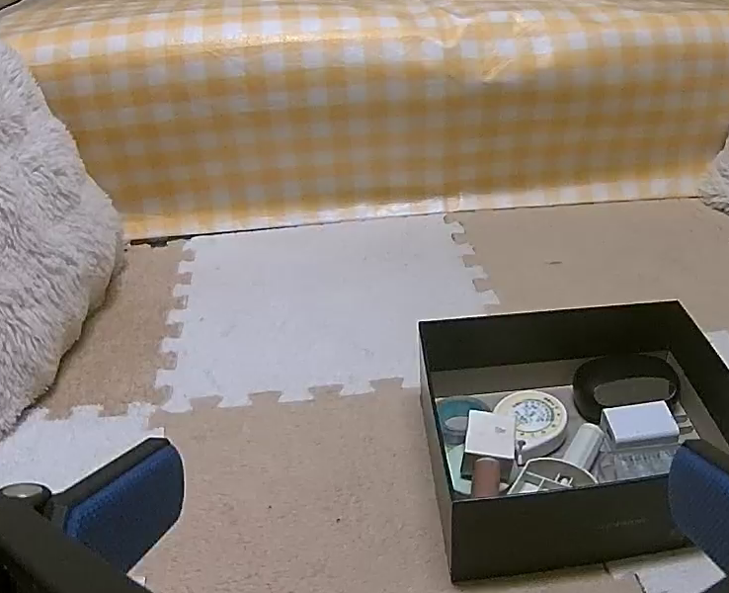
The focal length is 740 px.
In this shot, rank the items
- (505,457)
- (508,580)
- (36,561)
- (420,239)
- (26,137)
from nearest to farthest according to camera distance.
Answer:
(36,561)
(508,580)
(505,457)
(26,137)
(420,239)

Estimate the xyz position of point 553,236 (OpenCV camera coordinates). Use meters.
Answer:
(0.199, -0.063, 0.761)

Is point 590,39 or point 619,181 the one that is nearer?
point 590,39

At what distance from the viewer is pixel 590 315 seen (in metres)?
0.514

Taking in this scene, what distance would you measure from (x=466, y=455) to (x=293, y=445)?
0.439 ft

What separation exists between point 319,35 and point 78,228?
11.61 inches

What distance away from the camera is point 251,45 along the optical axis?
0.686 m

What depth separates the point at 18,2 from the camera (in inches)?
36.43

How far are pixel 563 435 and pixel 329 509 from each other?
0.537ft

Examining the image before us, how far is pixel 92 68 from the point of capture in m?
0.676

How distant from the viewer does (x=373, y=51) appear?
69.6 centimetres

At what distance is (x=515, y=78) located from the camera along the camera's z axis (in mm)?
717

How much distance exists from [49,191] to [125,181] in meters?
0.174

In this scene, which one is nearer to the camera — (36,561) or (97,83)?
(36,561)

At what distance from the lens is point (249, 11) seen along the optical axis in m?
0.704

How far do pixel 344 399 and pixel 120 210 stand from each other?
1.286ft

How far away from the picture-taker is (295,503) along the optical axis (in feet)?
1.515

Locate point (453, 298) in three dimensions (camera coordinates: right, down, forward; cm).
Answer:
(8.1, 0.2, 66.7)

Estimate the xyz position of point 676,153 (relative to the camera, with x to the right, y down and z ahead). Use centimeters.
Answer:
(36.7, -16.8, 80.7)

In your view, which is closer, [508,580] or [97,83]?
[508,580]

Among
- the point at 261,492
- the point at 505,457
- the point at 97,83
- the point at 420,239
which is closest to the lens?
the point at 505,457

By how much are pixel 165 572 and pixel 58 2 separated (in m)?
0.799

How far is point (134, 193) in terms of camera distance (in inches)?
30.60
